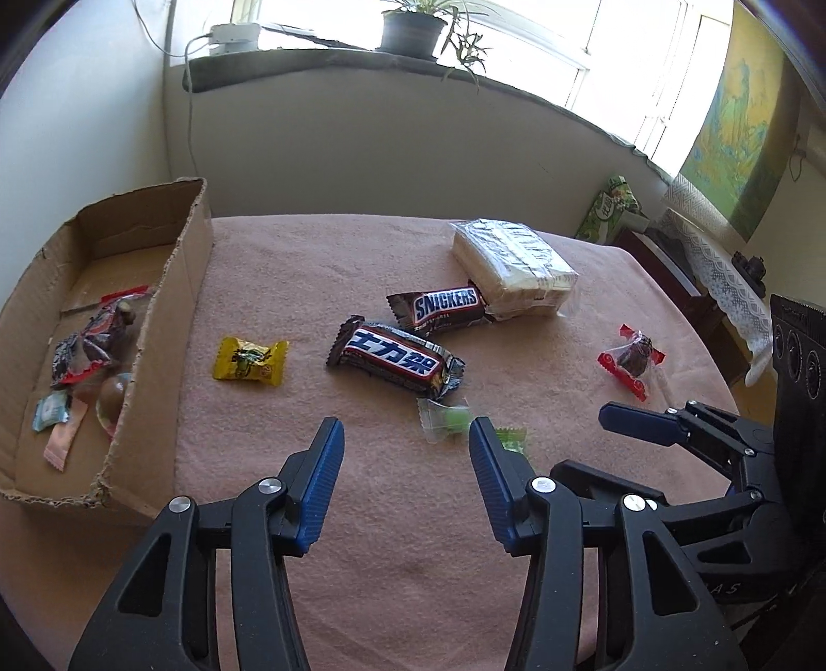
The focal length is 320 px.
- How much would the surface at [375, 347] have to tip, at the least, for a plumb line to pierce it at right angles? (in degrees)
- 10 deg.
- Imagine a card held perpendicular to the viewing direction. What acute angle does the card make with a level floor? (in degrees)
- 43 deg.
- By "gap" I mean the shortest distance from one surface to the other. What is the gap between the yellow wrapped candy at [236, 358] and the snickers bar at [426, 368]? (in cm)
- 2.5 cm.
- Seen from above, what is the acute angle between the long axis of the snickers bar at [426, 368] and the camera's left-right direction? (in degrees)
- 15 deg.
